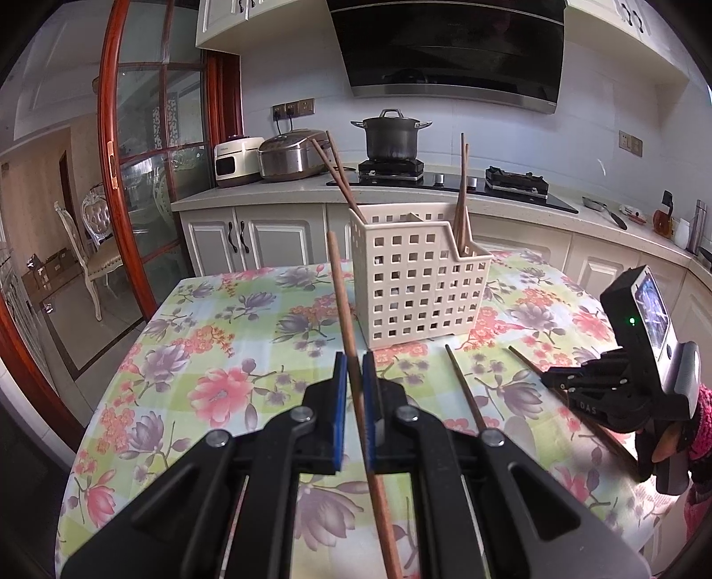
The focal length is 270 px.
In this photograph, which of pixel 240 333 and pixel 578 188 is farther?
pixel 578 188

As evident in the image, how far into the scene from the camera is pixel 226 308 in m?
0.401

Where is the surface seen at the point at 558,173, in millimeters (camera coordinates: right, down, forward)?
(943, -545, 937)

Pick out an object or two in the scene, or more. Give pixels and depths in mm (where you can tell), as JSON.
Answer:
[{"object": "pot", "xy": [392, 136], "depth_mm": 831}, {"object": "wood-framed glass door", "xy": [133, 178]}, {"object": "brown chopstick", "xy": [343, 294], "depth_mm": 165}, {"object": "rice cooker", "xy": [289, 156], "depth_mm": 979}, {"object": "floral tablecloth", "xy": [214, 339], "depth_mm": 334}, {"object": "kitchen counter", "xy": [267, 192], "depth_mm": 848}]

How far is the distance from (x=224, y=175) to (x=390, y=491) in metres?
1.319

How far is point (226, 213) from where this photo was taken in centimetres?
95.1

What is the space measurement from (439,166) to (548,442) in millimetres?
1210

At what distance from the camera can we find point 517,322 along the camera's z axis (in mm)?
343

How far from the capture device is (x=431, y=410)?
23.5cm

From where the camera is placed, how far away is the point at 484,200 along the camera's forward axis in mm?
630

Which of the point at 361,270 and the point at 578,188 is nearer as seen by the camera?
the point at 361,270

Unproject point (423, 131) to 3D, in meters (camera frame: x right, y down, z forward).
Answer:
(0.307, -0.724, 1.084)

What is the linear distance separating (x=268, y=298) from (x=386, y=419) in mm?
374

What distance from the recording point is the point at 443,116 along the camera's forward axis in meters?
1.017

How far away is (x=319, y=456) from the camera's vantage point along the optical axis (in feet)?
0.211

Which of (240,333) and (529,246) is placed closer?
(240,333)

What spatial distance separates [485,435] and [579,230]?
0.777 metres

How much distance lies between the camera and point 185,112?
1.051m
